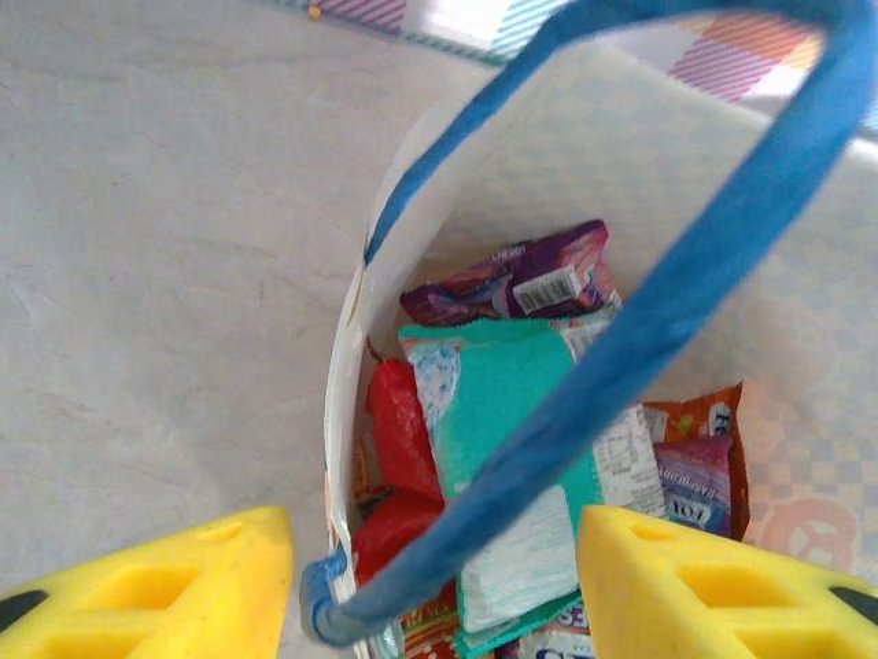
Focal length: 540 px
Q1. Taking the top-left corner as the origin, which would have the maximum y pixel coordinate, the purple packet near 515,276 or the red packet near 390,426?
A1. the red packet

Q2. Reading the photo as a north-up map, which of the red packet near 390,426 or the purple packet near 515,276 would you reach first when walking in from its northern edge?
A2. the purple packet

